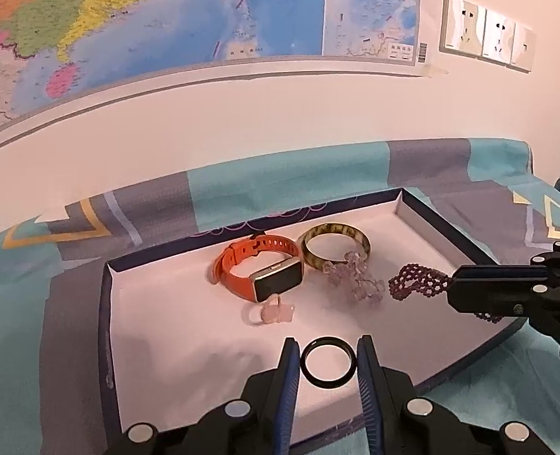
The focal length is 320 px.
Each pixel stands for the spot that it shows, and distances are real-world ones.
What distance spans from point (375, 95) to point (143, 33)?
28.1cm

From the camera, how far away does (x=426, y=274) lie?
163mm

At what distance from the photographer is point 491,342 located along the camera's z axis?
0.558ft

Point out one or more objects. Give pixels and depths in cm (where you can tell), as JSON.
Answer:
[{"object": "white-lined box", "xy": [197, 335], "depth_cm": 21.6}, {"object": "black ring", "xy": [327, 363]}, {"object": "pink ring", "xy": [271, 312]}, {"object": "orange watch", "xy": [255, 267]}, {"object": "yellow-green bangle", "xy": [337, 243]}]

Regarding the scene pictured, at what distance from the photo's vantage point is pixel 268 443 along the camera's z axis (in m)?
0.066

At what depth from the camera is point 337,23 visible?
308mm

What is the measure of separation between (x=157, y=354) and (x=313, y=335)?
0.366ft

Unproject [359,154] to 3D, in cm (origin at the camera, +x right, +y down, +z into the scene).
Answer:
(9.8, -9.3, 39.2)

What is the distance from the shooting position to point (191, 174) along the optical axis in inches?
13.30

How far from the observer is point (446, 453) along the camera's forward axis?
0.168 feet

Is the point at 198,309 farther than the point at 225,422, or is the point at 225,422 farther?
the point at 198,309

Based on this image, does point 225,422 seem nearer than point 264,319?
Yes

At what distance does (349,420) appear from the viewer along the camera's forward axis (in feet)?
0.438

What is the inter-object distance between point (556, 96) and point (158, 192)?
0.786 m

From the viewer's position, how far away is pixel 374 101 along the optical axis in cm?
37.7

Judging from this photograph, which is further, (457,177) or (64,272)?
(457,177)

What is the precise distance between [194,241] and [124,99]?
166 millimetres

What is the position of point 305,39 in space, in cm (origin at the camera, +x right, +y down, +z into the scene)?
(2.1, -20.6, 31.1)
